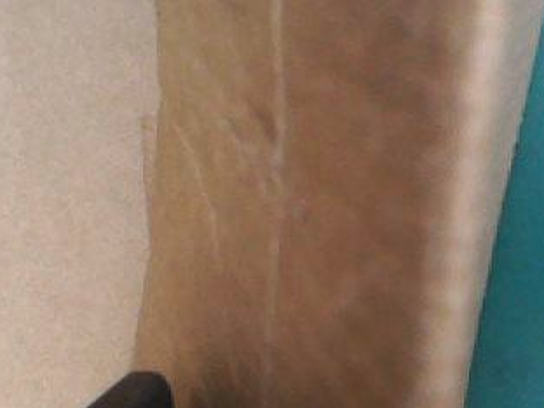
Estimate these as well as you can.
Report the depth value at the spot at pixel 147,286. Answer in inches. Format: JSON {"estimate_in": 7.5}
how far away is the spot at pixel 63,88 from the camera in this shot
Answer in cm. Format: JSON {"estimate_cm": 19.0}
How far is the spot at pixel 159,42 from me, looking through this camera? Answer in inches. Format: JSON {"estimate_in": 6.8}
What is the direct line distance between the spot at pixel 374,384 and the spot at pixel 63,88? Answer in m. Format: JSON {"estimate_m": 0.120}
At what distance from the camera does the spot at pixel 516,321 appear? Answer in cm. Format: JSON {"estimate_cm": 16.6}
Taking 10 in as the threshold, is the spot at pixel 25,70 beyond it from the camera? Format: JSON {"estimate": false}
